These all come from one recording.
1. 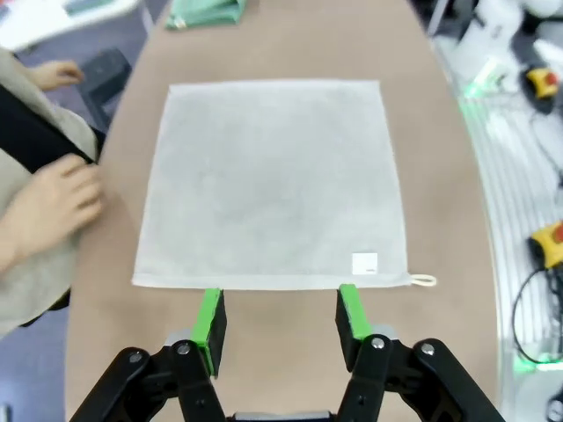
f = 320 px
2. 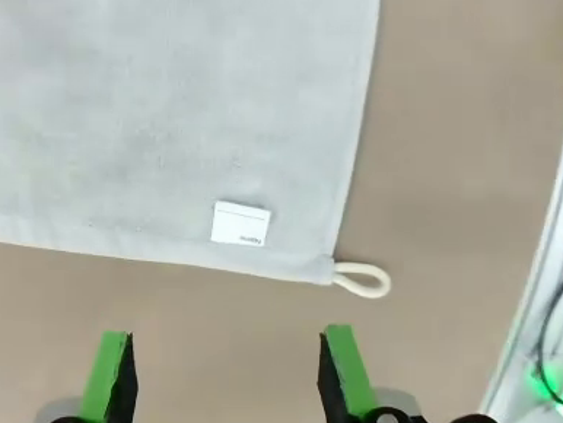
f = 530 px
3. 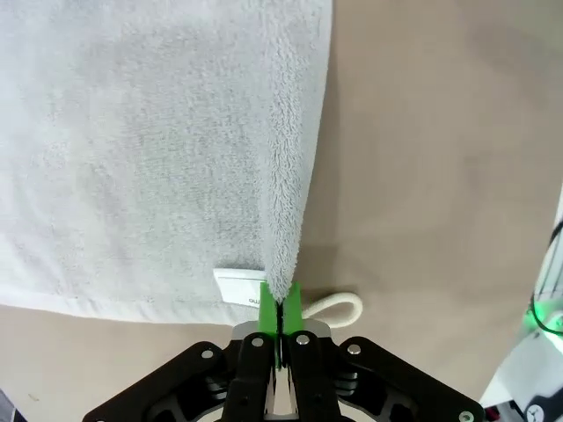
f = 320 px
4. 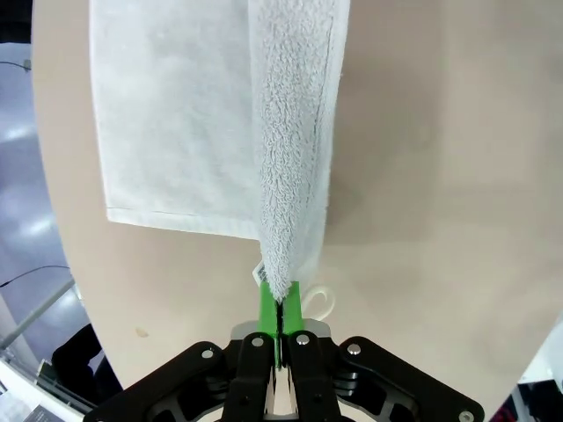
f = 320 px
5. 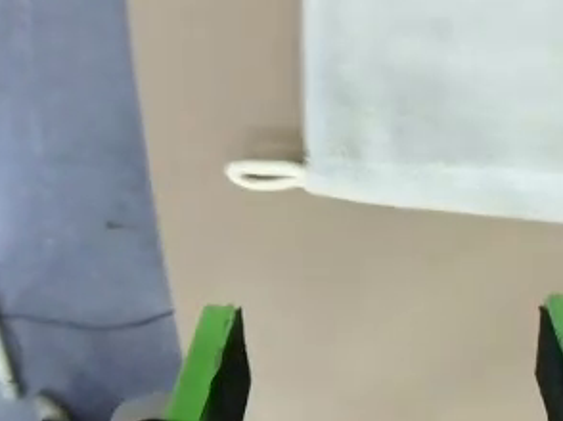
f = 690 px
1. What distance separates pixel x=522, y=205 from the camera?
272 mm
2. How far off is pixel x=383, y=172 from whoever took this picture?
286 mm
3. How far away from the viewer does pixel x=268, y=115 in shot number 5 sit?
292 mm
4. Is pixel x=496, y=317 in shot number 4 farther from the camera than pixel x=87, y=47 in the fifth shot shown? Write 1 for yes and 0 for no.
0
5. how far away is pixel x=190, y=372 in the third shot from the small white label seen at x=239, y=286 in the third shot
83 mm
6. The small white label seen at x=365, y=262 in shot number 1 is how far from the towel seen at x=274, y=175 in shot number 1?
168 mm
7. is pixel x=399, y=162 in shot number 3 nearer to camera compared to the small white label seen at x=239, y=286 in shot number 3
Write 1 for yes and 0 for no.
1
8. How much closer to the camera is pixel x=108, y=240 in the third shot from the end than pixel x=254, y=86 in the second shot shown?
116 mm
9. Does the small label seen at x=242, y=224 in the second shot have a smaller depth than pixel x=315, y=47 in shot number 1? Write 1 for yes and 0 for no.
1
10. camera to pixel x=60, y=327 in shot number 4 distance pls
2044 mm
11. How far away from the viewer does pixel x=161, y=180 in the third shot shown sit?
151 mm
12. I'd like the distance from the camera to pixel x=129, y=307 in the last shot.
1648 mm
